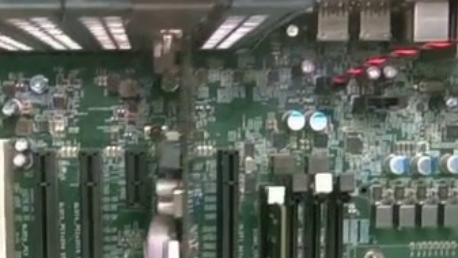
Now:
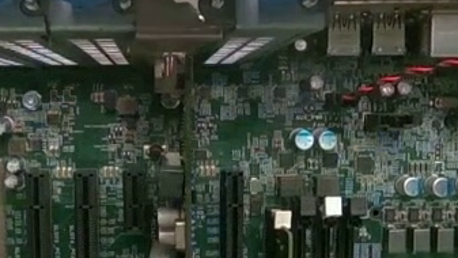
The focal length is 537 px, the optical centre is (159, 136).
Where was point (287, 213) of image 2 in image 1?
[280, 189]
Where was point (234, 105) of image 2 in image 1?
[230, 88]
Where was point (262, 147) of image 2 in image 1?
[257, 128]
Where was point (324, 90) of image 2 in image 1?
[315, 74]
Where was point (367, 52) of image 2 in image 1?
[355, 38]
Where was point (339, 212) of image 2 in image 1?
[329, 189]
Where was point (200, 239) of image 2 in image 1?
[198, 216]
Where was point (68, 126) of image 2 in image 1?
[73, 109]
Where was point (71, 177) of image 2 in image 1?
[76, 156]
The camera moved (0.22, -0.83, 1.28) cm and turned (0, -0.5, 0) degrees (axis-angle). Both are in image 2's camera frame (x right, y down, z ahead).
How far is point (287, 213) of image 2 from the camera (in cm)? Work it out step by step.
Match in image 1: (280, 189)
Lens distortion: small
Corrected for the turn = (280, 189) rotated by (0, 0.5, 0) degrees = (285, 189)
Parallax in y = 189 - 213 = -24 px
Pixels from centre = 189 - 136 = 53 px
Depth = (focal length * move down - pixels from centre * move ahead) / parallax = (537 * (-0.83) - 53 * 1.28) / (-24) = (-445.71 - 67.84) / (-24) = -513.55 / (-24) = 21.4 cm
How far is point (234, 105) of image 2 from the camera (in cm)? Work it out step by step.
Match in image 1: (230, 88)
Lens distortion: small
Corrected for the turn = (230, 88) rotated by (0, 0.5, 0) degrees = (235, 88)
Parallax in y = 88 - 105 = -17 px
Pixels from centre = 88 - 136 = -48 px
Depth = (focal length * move down - pixels from centre * move ahead) / parallax = (537 * (-0.83) - (-48) * 1.28) / (-17) = (-445.71 - (-61.44)) / (-17) = -384.27 / (-17) = 22.6 cm
